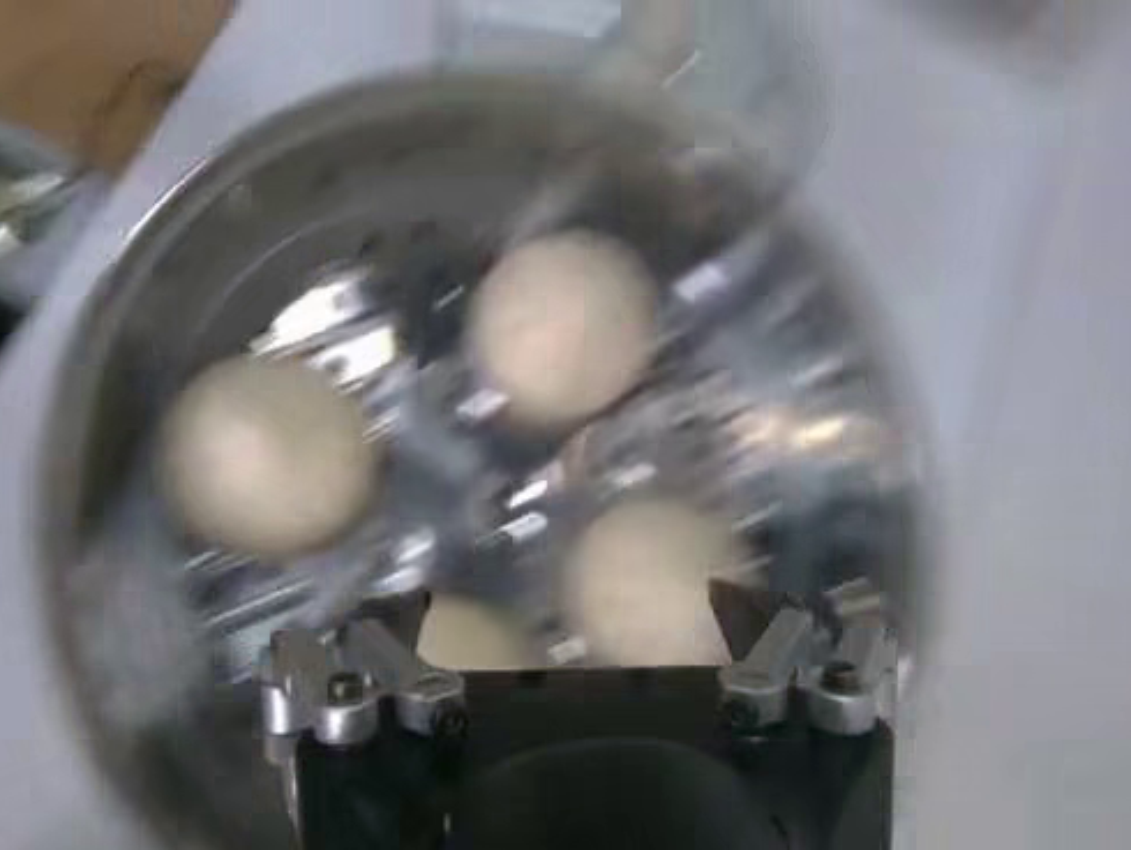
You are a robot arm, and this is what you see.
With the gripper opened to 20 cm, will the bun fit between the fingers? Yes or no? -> Yes
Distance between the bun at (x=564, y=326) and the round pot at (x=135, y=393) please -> 15.4 cm
